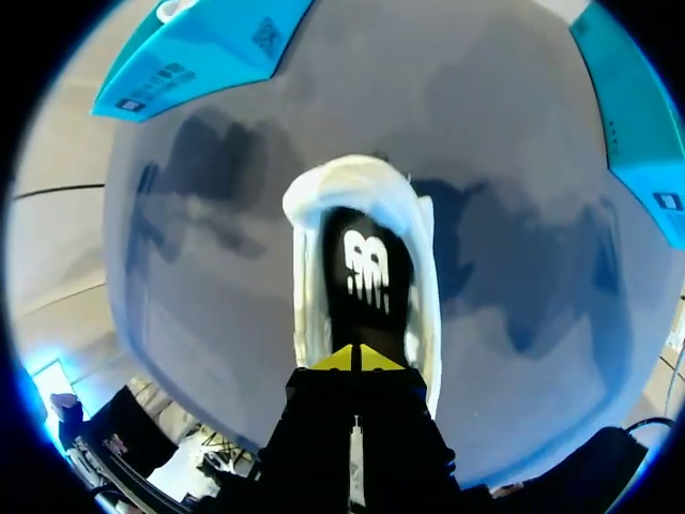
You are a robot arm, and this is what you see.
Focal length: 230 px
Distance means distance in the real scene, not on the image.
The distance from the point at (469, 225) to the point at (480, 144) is 7cm.
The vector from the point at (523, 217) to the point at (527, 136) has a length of 8cm.
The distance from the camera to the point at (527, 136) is 14cm.
